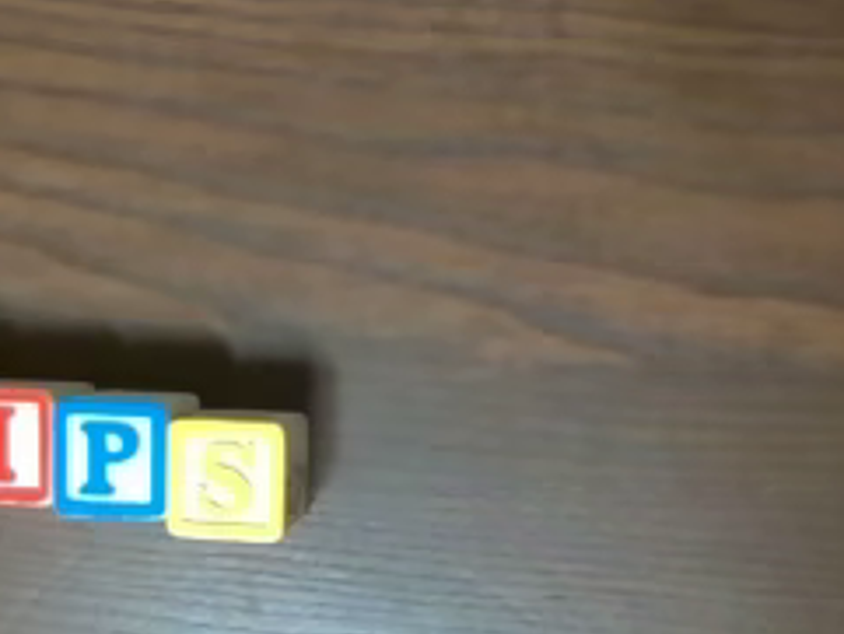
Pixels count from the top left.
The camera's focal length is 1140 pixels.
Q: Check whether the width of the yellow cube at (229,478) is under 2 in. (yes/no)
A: Yes.
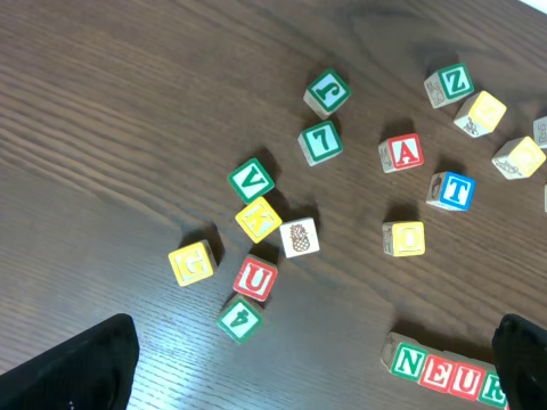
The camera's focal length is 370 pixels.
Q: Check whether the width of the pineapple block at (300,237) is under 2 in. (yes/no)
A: Yes.
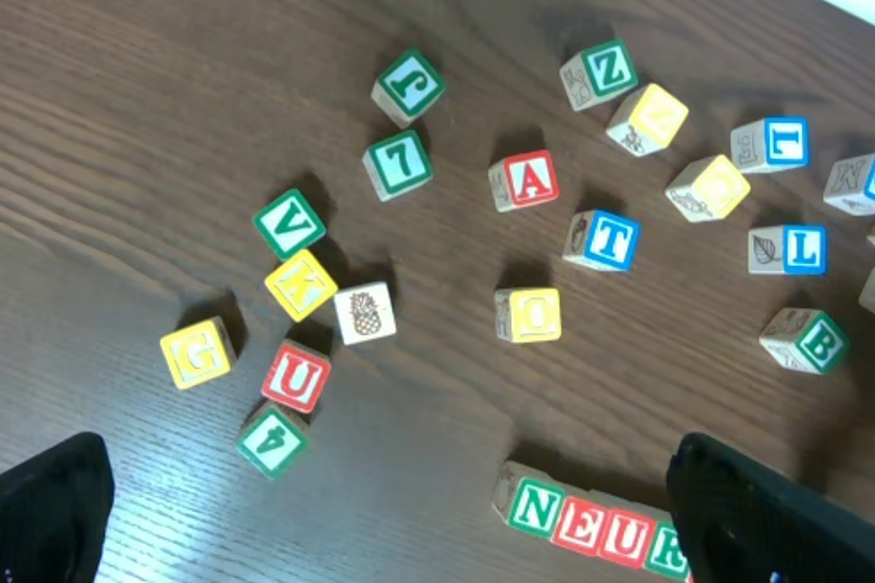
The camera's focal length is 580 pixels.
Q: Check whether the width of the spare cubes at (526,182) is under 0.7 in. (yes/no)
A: No.
